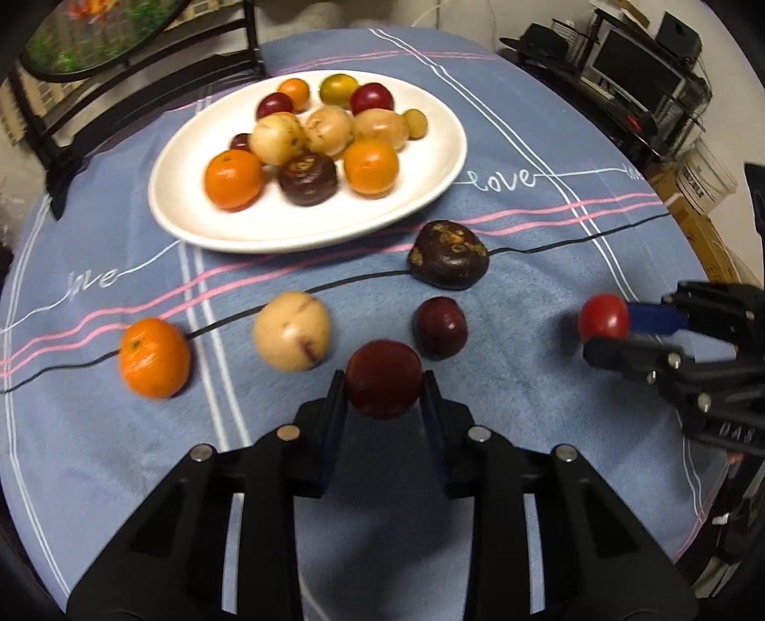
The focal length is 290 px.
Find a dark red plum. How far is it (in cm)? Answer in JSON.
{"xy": [383, 378], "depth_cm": 10.4}
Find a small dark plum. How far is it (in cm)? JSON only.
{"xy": [440, 327], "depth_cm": 14.3}
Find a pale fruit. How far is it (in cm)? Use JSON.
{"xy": [291, 330], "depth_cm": 13.0}
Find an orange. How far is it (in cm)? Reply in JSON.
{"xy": [154, 357], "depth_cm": 11.4}
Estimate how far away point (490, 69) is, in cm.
31.6
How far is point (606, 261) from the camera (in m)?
0.193
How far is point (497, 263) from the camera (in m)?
0.181
